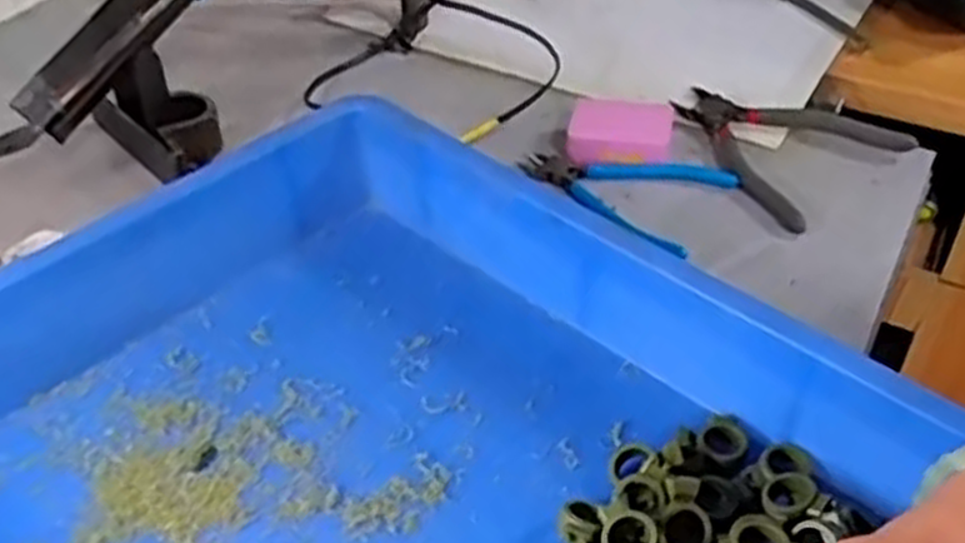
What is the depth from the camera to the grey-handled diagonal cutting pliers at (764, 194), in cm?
71.4
